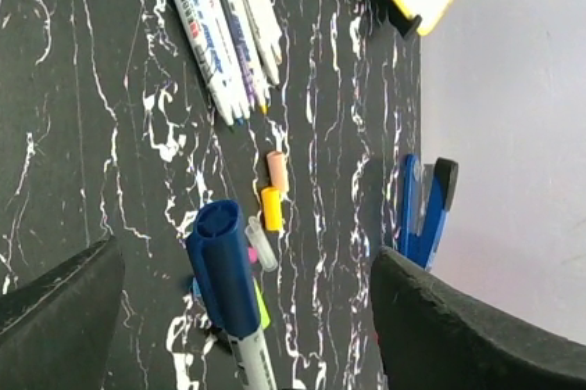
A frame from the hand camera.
Pushing the blue cap at (214, 244) to the yellow cap at (270, 196) moves it, in depth from the camera, farther
The sideways direction that takes the gripper away from the yellow cap at (270, 196) is left.
